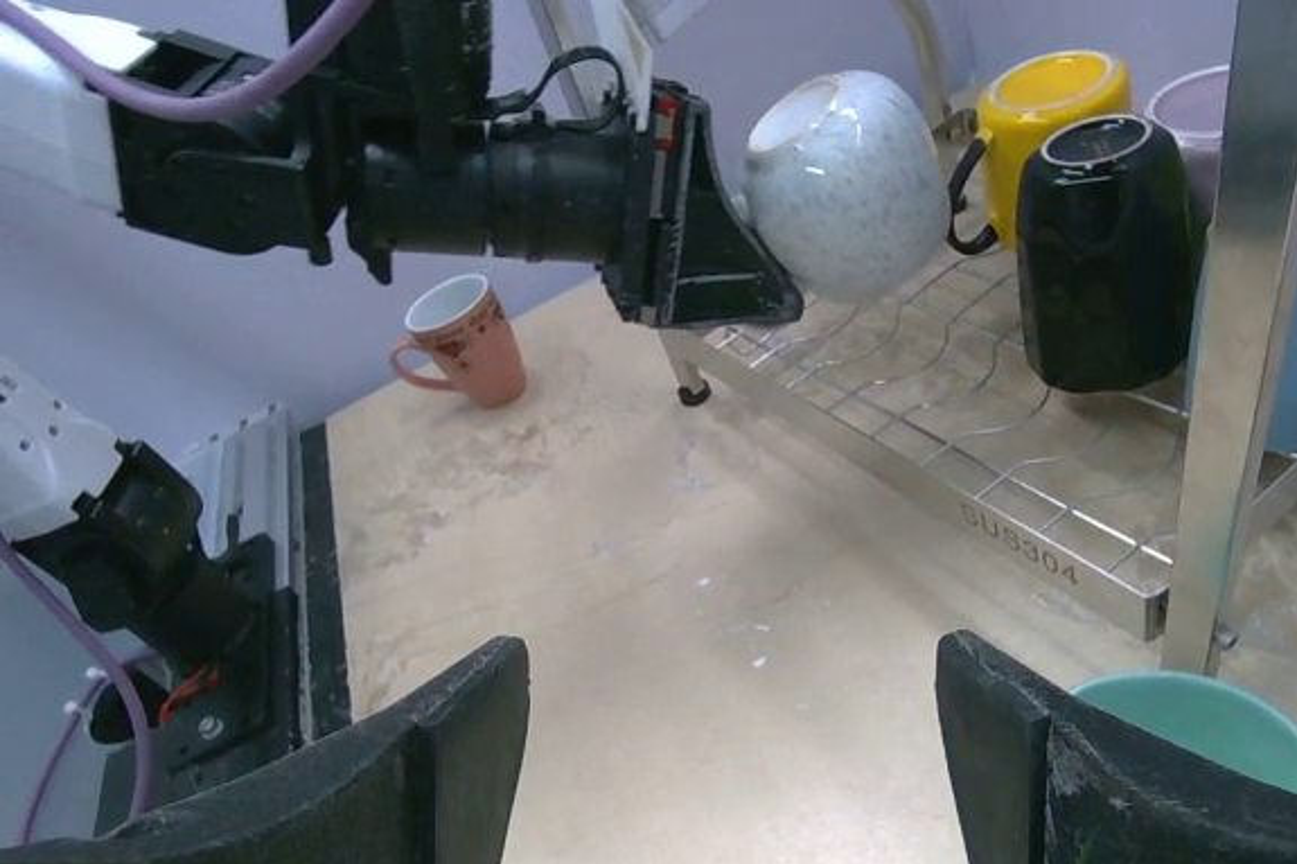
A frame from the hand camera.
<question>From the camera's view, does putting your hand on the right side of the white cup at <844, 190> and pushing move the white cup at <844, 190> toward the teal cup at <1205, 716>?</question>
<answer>no</answer>
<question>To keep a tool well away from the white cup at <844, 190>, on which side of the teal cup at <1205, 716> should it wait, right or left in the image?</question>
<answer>right</answer>
